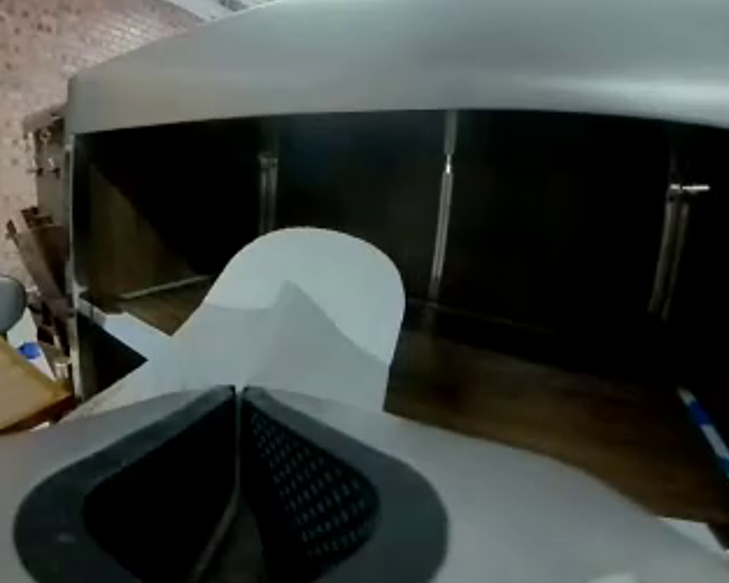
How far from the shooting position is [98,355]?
0.402 meters

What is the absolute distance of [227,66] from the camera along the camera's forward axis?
7.62 inches

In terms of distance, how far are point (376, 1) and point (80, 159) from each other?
1.263 ft

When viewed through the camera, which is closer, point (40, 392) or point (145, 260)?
point (40, 392)

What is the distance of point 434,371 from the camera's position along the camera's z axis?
39.8 cm

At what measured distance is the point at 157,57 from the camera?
0.211 m

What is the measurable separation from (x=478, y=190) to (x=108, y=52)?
2.670 metres

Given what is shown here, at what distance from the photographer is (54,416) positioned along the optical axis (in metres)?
0.337

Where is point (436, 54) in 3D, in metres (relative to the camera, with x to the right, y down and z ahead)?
(0.043, -0.113, 0.154)

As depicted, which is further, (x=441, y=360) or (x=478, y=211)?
(x=478, y=211)

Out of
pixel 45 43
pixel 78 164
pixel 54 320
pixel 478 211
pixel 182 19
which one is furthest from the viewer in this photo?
pixel 182 19

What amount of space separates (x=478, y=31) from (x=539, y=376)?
0.373m

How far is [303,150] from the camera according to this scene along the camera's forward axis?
0.657 metres

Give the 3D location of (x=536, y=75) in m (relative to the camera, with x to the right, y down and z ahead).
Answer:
(0.085, -0.091, 0.144)

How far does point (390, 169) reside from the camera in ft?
1.992

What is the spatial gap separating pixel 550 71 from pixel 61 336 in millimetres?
613

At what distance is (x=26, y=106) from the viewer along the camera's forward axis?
1.237 m
